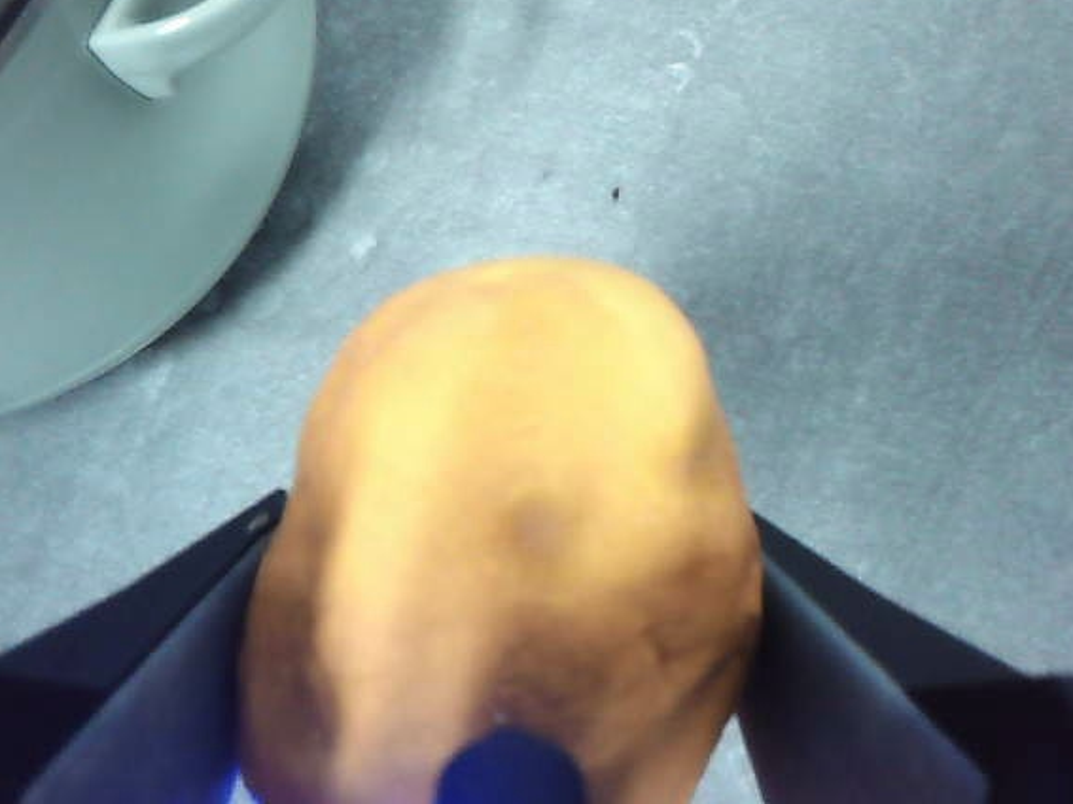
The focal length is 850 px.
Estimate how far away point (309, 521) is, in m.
0.090
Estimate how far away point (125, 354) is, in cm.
26.0
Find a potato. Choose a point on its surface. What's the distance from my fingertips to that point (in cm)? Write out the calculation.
Where the fingertips would meet: pixel (496, 511), depth ≈ 13.4 cm
Potato: pixel (511, 541), depth ≈ 8.0 cm
Ahead = object depth - fingertip depth = 8.0 - 13.4 = -5.4 cm
Right of the fingertips ≈ 0.1 cm
Down from the fingertips ≈ -0.8 cm
Distance = √(ahead² + right² + down²) = √((-5.4)² + 0.1² + (-0.8)²) = 5.5 cm
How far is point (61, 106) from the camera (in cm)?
17.8
